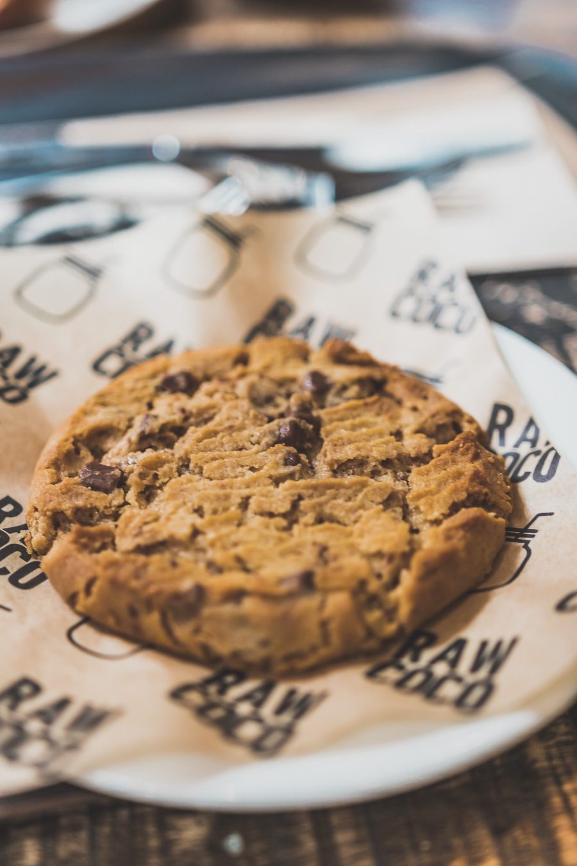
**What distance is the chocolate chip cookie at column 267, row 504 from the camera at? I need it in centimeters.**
24.3 cm

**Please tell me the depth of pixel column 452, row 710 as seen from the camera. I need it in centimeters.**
20.9 cm

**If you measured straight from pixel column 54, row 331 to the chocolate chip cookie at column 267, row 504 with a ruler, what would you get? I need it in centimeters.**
9.2 cm

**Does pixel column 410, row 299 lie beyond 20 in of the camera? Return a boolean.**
False

